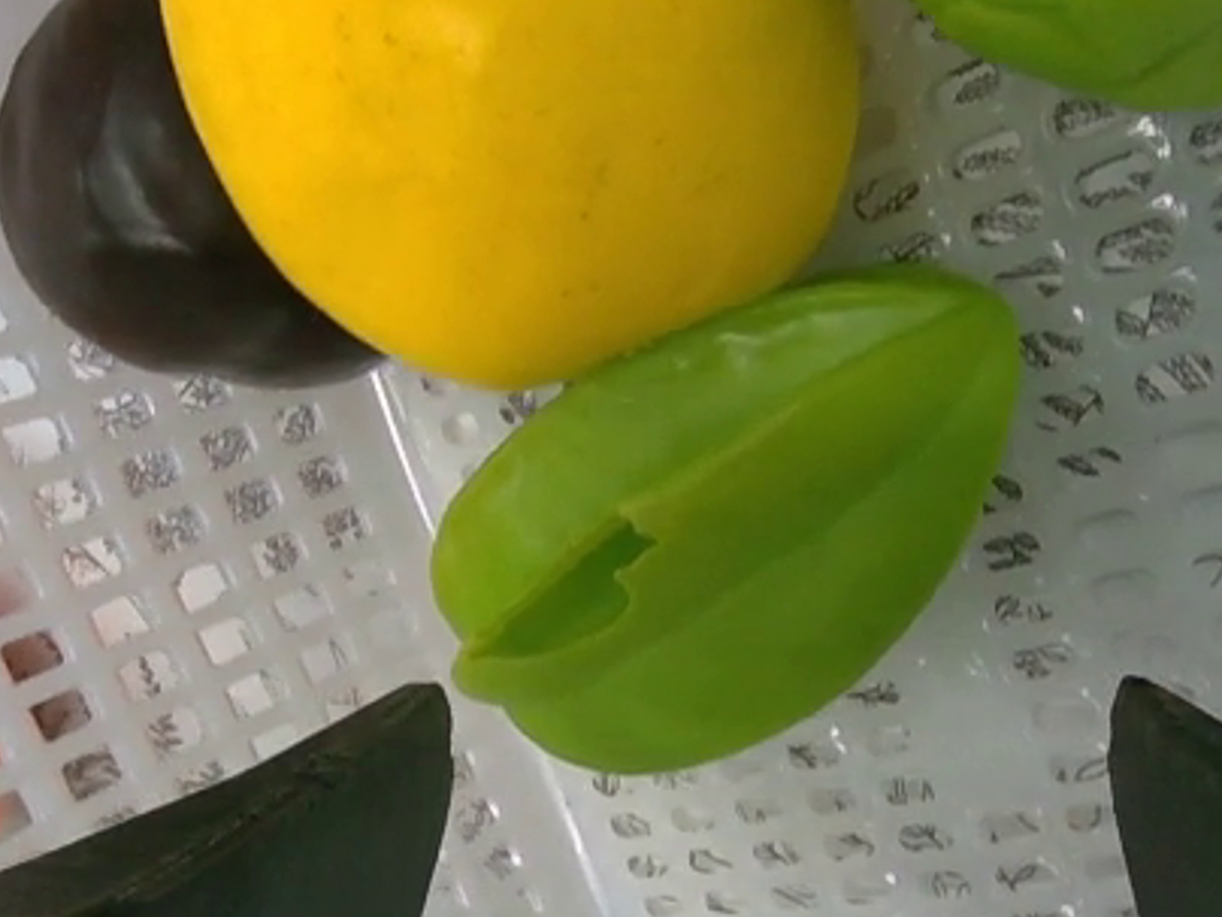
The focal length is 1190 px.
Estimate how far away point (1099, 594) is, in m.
0.182
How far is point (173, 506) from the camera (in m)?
0.202
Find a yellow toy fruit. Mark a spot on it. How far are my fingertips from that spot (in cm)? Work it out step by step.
Where the fingertips would meet: pixel (779, 714), depth ≈ 14.9 cm
Yellow toy fruit: pixel (518, 77), depth ≈ 11.1 cm
Ahead = object depth - fingertip depth = 11.1 - 14.9 = -3.8 cm
Right of the fingertips ≈ -2.4 cm
Down from the fingertips ≈ -6.5 cm
Total distance = sqrt(ahead^2 + right^2 + down^2) = sqrt((-3.8)^2 + (-2.4)^2 + (-6.5)^2) = 7.9 cm
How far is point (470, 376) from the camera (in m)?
0.142
